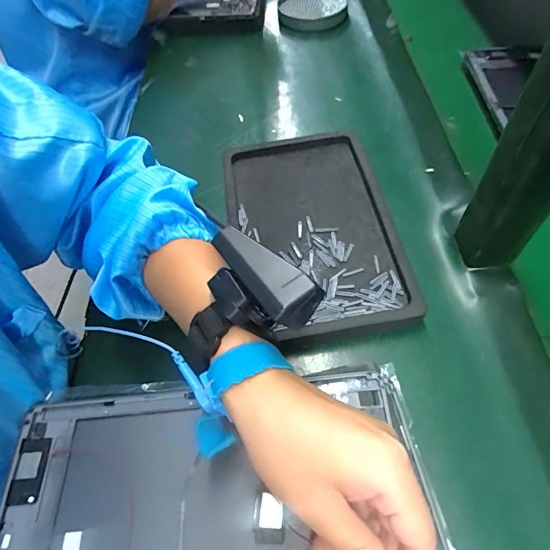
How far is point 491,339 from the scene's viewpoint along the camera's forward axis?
0.31 metres

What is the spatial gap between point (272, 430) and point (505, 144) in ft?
0.80

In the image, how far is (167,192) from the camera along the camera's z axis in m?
0.27

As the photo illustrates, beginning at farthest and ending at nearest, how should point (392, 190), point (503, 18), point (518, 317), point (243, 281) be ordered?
point (503, 18) → point (392, 190) → point (518, 317) → point (243, 281)

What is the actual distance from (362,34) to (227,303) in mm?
556

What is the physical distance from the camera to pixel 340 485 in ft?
0.59

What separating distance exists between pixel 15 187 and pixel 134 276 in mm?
84

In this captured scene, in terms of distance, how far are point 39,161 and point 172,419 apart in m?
0.19

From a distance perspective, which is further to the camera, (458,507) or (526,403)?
(526,403)

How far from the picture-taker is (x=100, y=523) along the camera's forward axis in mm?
247

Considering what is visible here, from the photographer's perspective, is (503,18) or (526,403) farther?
(503,18)

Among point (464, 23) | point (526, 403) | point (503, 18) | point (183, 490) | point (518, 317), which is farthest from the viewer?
point (503, 18)

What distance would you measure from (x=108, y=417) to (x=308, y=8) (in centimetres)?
66.6

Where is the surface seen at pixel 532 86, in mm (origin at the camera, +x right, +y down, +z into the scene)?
(162, -118, 243)

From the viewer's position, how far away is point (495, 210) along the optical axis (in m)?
0.30

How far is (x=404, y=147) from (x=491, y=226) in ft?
0.58

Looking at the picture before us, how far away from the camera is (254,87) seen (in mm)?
562

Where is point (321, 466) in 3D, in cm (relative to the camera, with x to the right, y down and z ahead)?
(2.2, 8.9, 17.8)

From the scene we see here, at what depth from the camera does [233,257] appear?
0.23 meters

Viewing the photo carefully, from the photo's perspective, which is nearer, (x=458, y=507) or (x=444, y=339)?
(x=458, y=507)

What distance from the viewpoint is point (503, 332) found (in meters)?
0.31

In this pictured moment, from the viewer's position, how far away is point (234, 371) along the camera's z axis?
20.8 cm

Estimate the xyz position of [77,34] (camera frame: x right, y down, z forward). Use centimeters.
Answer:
(-31.0, -37.8, 65.4)
